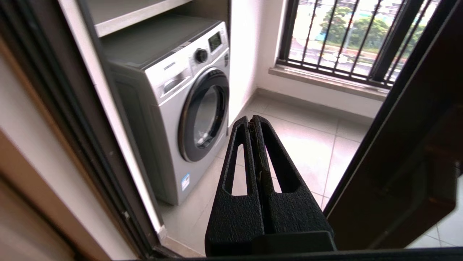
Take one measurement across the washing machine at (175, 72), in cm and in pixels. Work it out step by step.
Physical span ≈ 78.1 cm
Edges: (156, 19), (209, 164)
Span in the image = √((209 − 156)² + (164 − 19)²) = 154 px
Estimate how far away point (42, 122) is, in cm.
50.8
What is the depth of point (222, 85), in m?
1.14
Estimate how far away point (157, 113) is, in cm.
81.4
